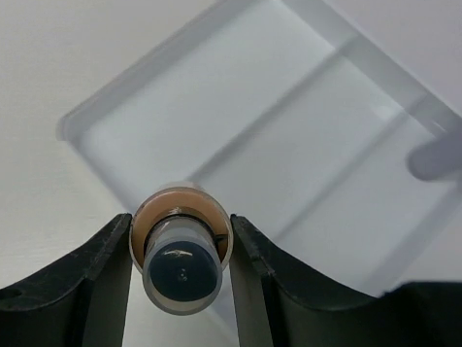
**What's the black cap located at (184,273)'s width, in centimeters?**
1.7 centimeters.

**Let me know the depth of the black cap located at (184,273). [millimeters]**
101 millimeters.

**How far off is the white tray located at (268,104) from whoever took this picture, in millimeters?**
362 millimeters.

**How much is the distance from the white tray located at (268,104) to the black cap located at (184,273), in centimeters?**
28.7 centimeters.

